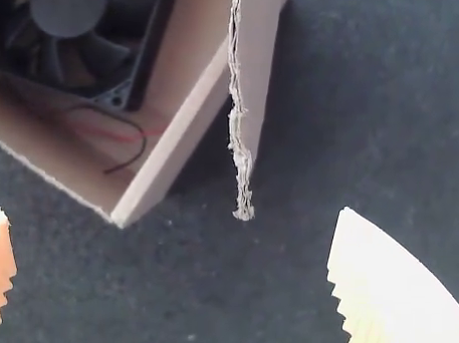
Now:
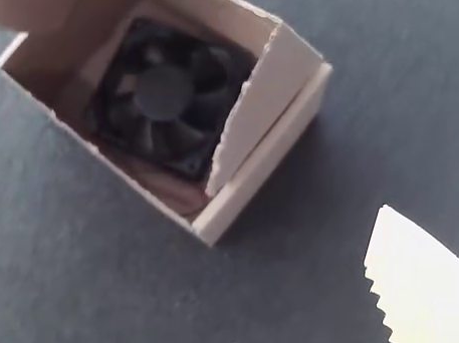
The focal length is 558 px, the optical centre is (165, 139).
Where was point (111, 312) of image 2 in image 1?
[39, 294]
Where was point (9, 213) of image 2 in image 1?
out of view
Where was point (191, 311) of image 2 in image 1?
[134, 293]
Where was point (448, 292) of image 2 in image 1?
on the gripper
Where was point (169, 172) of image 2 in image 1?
[88, 110]
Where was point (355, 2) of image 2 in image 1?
out of view
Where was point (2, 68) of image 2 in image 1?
out of view
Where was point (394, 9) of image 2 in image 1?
out of view
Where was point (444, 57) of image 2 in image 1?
out of view
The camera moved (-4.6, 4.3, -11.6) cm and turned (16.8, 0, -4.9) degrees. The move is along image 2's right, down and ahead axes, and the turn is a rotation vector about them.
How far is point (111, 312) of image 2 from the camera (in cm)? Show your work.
Same point in image 1: (39, 294)
Lens distortion: too large to triangulate
Depth by eye ≈ 38.1 cm
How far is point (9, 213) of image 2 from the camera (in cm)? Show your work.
Same point in image 1: out of view, so can't triangulate
Depth by eye ≈ 41.6 cm
